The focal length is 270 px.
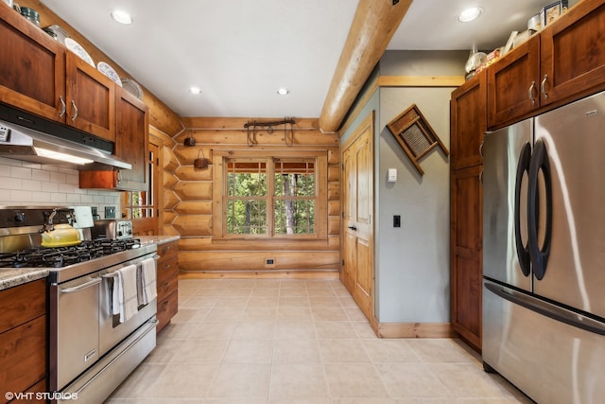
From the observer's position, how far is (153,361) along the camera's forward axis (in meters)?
2.14

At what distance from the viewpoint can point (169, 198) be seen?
4398mm

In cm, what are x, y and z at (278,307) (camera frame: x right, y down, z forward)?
(-30, 130, 328)

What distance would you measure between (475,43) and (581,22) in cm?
108

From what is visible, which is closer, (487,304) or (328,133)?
(487,304)

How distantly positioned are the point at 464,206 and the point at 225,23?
8.37ft

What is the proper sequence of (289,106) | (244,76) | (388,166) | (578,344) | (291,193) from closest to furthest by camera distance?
(578,344), (388,166), (244,76), (289,106), (291,193)

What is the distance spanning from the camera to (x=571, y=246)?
1390 millimetres

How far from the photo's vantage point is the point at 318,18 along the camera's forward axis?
84.3 inches

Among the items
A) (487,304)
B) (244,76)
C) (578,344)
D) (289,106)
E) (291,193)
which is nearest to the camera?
(578,344)

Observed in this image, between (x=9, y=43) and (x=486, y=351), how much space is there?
141 inches

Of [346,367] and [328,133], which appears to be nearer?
[346,367]

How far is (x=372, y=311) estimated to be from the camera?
8.88 ft

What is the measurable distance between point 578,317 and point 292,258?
3622 millimetres

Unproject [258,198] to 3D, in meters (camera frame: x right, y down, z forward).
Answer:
(-0.79, -0.07, 4.77)

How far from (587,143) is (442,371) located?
5.74 ft

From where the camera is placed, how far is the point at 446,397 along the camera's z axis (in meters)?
1.74

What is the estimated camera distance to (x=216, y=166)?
4.61 meters

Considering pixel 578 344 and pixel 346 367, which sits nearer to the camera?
pixel 578 344

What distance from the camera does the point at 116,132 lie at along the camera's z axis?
2.31 metres

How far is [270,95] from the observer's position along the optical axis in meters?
3.64

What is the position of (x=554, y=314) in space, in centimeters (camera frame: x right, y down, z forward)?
(136, 61, 144)

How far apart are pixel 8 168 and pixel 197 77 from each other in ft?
6.45
